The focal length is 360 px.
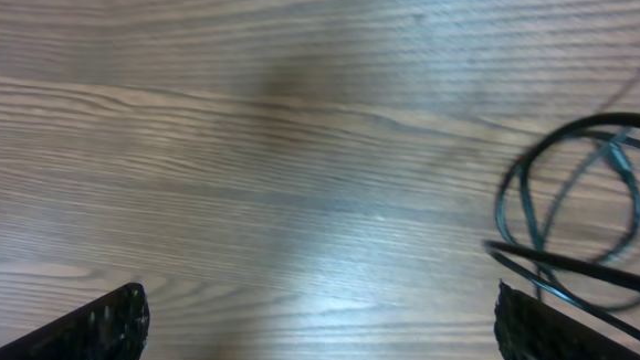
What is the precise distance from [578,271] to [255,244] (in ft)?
0.84

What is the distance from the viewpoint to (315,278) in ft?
0.99

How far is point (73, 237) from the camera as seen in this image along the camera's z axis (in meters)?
0.31

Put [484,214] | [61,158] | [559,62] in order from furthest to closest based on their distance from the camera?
[61,158]
[484,214]
[559,62]

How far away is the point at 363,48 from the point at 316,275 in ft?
0.59

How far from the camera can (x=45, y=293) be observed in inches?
13.30

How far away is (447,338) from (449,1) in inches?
10.42

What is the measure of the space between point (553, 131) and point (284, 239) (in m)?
0.21

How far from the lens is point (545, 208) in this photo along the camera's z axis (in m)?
0.26

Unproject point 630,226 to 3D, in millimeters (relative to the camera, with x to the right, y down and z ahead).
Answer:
(227, 34, 256)

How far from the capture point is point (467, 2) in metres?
0.22

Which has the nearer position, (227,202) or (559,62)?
(559,62)

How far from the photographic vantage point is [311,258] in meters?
0.29

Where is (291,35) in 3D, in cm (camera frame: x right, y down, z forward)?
(-1.9, -9.6, 23.8)

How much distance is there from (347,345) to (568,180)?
0.22 m

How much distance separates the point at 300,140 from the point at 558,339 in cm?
21.0

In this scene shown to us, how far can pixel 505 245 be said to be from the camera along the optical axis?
0.893 ft

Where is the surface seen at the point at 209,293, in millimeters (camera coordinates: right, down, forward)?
(-97, 100, 317)

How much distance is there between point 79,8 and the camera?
9.73 inches

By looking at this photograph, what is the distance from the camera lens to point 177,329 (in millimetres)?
336

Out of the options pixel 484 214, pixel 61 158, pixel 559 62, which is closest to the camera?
pixel 559 62

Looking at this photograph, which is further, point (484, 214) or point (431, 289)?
point (431, 289)

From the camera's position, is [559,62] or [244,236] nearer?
[559,62]
